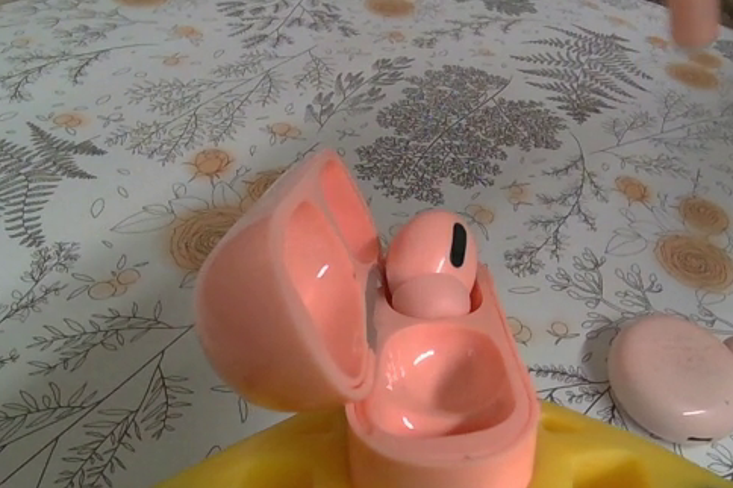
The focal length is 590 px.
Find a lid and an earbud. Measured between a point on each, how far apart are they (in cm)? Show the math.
Lid: at (280, 287), depth: about 5.8 cm
Earbud: at (432, 256), depth: about 9.0 cm
Gap across the image: about 1.5 cm
Depth gap = 9.0 - 5.8 = 3.2 cm
Total distance = sqrt(gap across the image^2 + depth gap^2) = sqrt(1.5^2 + 3.2^2) = 3.5 cm
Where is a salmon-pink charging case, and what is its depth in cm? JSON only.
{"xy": [436, 393], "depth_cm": 7.3}
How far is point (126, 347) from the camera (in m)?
0.21
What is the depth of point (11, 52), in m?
0.34
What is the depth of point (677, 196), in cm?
32.2
